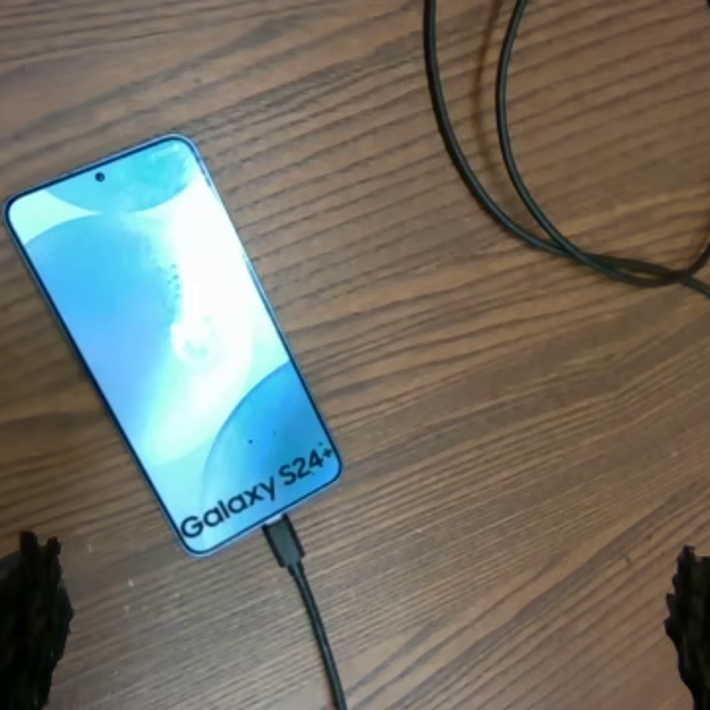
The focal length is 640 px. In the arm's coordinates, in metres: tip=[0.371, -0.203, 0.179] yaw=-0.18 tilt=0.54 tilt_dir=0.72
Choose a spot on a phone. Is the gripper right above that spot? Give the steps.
Phone: at (125, 235)
Going straight down, the gripper lands at: (220, 418)
Error right in the image ≈ -0.036 m
Error up in the image ≈ 0.072 m
Image right, in the arm's axes = (cos(yaw), sin(yaw)) = (cos(-0.18), sin(-0.18)) = (0.984, -0.179)
Image up, in the arm's axes = (-sin(yaw), cos(yaw)) = (0.179, 0.984)
Move = error right × image right + error up × image up = -0.036 × (0.984, -0.179) + 0.072 × (0.179, 0.984) = (-0.023, 0.077) m
Goal = tip + move = (0.371, -0.203) + (-0.023, 0.077) = (0.348, -0.126) m
Length of the move = √((-0.023)² + 0.077²) = 0.080 m
Lined up (within 0.02 m)? 0.080 ≥ 0.02, so no
